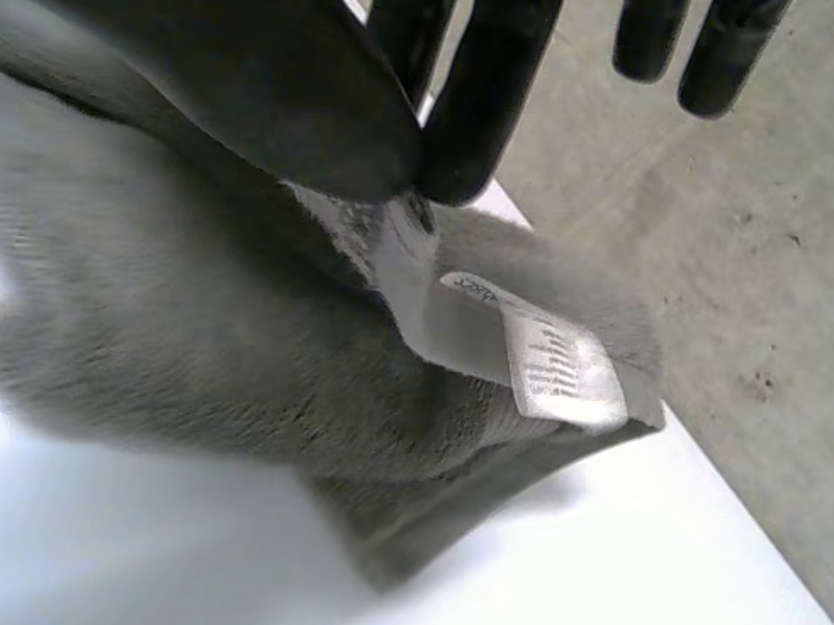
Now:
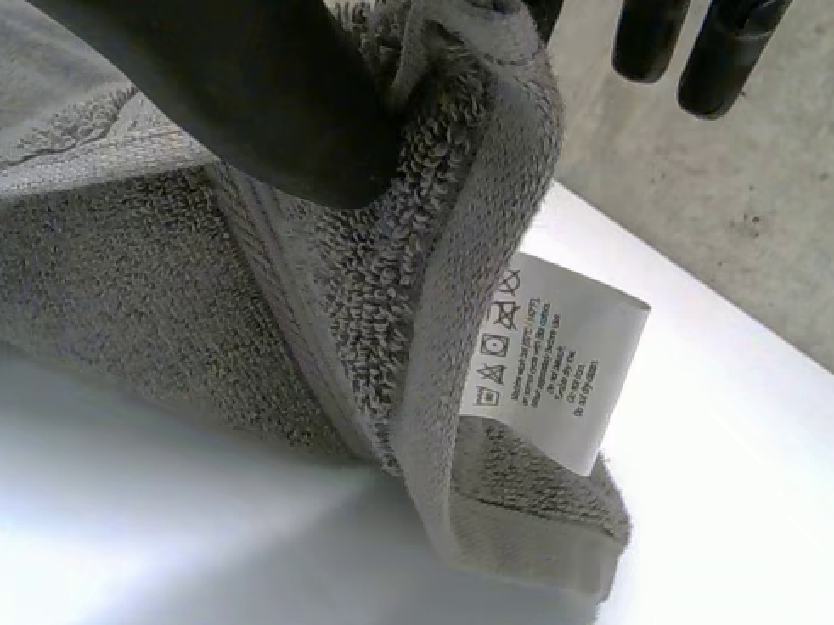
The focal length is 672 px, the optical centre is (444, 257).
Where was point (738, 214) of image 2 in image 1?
[749, 370]
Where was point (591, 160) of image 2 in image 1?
[605, 254]
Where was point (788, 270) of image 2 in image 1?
[788, 452]
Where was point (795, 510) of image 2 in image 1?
out of view
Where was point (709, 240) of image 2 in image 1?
[708, 387]
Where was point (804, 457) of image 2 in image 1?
out of view
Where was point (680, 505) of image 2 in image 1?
out of view
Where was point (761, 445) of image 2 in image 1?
out of view
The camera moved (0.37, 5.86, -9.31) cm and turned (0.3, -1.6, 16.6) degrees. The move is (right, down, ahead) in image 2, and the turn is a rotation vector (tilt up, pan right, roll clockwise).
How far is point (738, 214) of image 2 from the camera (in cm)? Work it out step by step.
In image 1: (749, 370)
Lens distortion: small
Corrected for the turn = (749, 370) rotated by (-0.3, 1.6, -16.6) degrees = (792, 279)
Parallax in y = 279 - 214 = 65 px
Pixels from centre = 279 - 257 = 22 px
Depth = (focal length × move down - pixels from centre × move ahead) / parallax = (672 × 5.86 - 22 × (-9.31)) / 65 = (3937.92 - (-204.82)) / 65 = 4142.74 / 65 = 63.7 cm
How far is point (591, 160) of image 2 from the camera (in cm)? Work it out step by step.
In image 1: (605, 254)
Lens distortion: small
Corrected for the turn = (605, 254) rotated by (-0.3, 1.6, -16.6) degrees = (618, 209)
Parallax in y = 209 - 160 = 49 px
Pixels from centre = 209 - 257 = -48 px
Depth = (focal length × move down - pixels from centre × move ahead) / parallax = (672 × 5.86 - (-48) × (-9.31)) / 49 = (3937.92 - 446.88) / 49 = 3491.04 / 49 = 71.2 cm
